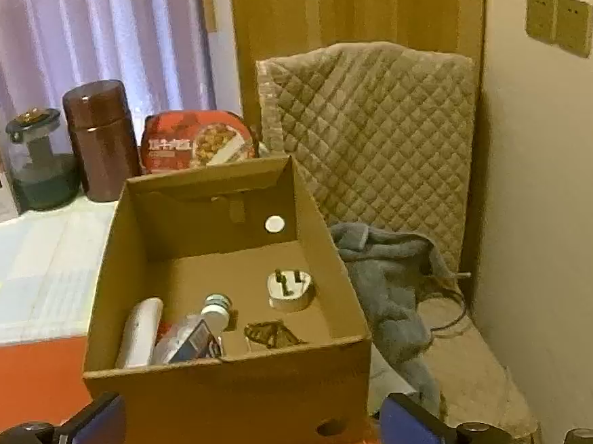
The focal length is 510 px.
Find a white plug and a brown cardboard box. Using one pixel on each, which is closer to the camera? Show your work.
White plug: at (290, 289), depth ≈ 58.7 cm
Brown cardboard box: at (188, 237), depth ≈ 67.6 cm
Depths: 58.7 < 67.6
Answer: white plug
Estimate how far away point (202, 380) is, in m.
0.364
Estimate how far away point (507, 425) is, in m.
0.795
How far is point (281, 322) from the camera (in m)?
0.562
